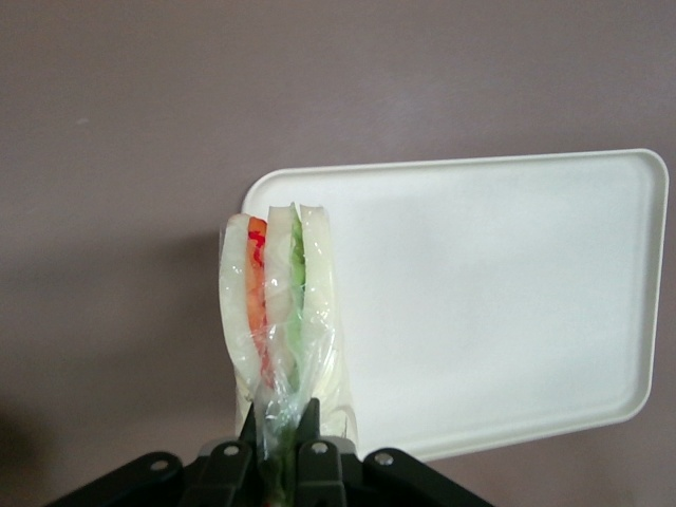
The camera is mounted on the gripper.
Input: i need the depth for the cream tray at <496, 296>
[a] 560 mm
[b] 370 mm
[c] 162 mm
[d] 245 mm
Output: b
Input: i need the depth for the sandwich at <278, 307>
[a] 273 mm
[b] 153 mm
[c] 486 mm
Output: b
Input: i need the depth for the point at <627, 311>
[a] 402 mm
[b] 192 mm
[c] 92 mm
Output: a
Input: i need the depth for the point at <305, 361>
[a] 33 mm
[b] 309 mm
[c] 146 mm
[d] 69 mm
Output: c
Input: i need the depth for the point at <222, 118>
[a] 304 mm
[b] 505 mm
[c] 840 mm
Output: a
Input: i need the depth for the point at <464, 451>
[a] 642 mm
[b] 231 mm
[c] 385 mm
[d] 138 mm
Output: c
